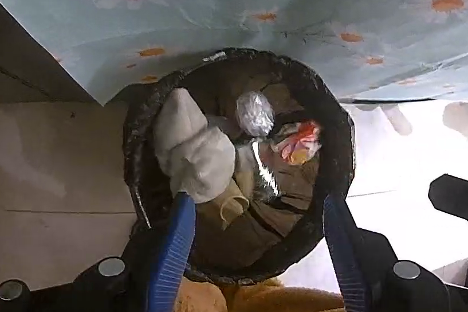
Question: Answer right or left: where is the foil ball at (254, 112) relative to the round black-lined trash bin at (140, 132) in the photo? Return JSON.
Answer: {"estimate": "right"}

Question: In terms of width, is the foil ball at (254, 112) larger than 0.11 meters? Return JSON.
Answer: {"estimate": false}

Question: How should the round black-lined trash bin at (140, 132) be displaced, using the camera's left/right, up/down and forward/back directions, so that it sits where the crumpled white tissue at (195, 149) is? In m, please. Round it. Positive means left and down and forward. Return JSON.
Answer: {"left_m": -0.04, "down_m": 0.02, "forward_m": 0.05}

